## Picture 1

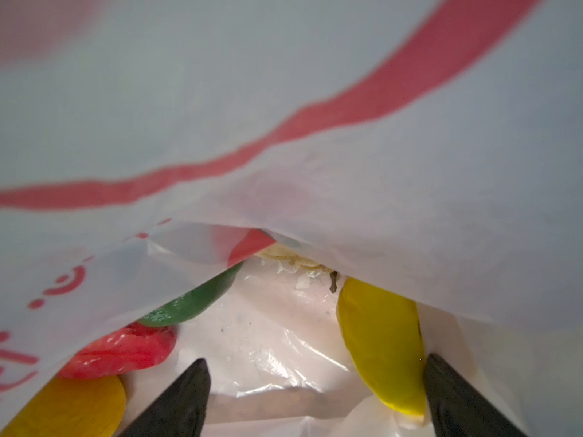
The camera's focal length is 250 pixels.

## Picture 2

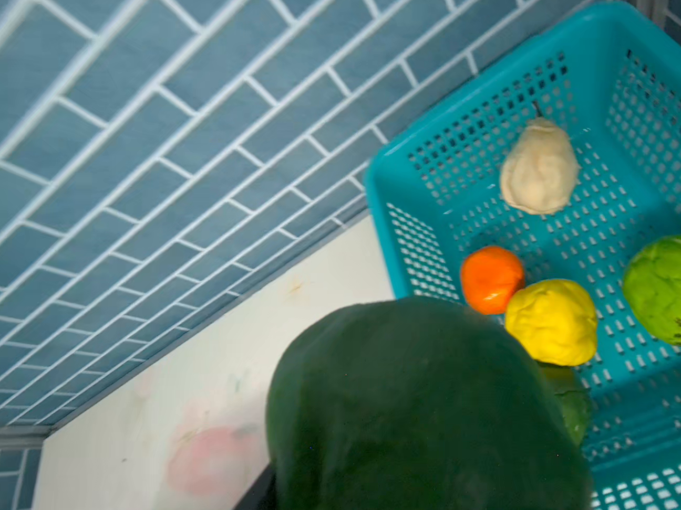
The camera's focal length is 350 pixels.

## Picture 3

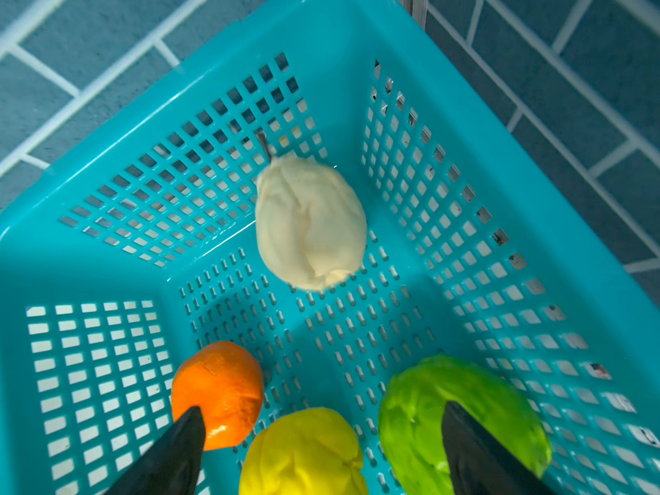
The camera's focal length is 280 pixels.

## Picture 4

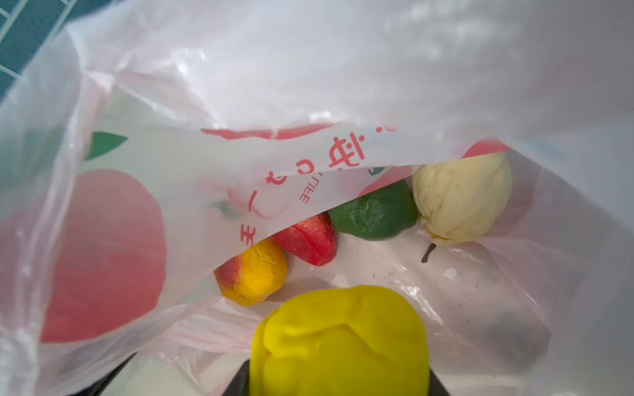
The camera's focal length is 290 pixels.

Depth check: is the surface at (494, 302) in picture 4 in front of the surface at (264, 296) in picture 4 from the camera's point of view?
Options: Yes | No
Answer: Yes
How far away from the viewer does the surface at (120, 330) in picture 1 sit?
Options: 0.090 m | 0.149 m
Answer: 0.149 m
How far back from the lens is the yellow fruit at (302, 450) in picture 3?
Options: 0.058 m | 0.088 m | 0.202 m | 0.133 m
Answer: 0.133 m
